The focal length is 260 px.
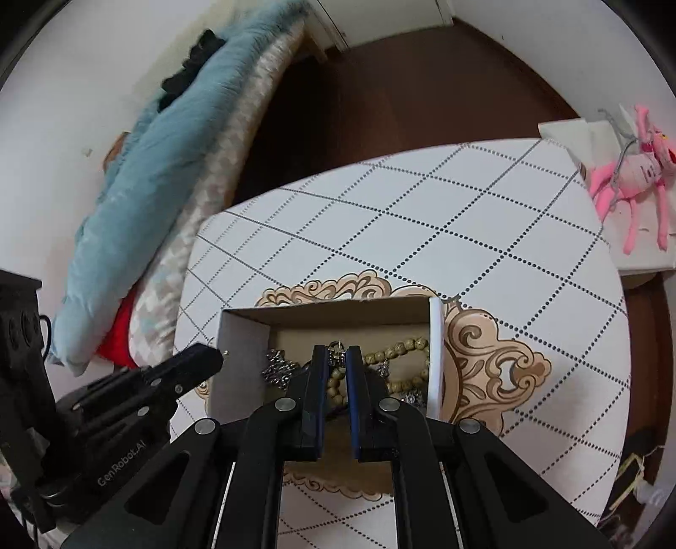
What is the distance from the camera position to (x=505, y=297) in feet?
0.572

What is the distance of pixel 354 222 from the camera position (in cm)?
26.0

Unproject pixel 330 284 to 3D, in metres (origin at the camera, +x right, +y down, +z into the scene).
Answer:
(-0.005, -0.002, 0.251)

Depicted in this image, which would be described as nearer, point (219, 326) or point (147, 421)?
point (147, 421)

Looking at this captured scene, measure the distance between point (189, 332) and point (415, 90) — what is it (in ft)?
4.065

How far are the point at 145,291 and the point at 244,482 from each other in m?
0.474

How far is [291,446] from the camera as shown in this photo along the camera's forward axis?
0.064m

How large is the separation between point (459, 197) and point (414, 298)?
0.139m

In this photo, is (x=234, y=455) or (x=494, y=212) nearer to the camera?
(x=234, y=455)

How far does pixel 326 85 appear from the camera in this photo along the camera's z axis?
1199 millimetres

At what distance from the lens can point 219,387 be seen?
19.5 centimetres

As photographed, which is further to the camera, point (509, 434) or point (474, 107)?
point (474, 107)

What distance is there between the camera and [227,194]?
50.9cm

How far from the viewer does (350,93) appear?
106.8cm

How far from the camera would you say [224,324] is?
0.686ft

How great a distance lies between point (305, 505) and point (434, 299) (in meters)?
0.229

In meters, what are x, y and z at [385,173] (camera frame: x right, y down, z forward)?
(0.055, -0.124, 0.262)

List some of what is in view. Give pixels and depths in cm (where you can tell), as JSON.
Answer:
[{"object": "beige bead bracelet", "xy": [402, 348]}, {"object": "open cardboard box", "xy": [237, 338], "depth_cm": 22.2}, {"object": "small silver pendant", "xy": [336, 354]}, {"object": "pink plush toy", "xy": [634, 168]}]
